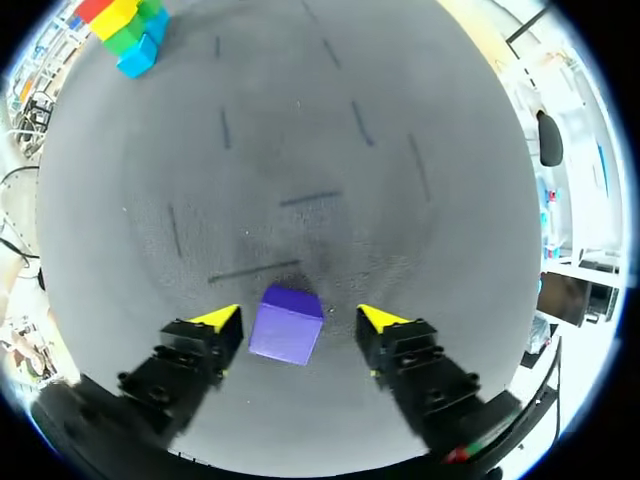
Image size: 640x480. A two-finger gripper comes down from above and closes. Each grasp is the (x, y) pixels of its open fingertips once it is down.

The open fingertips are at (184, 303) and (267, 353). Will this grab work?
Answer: No

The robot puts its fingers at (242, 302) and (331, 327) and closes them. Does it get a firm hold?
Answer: Yes

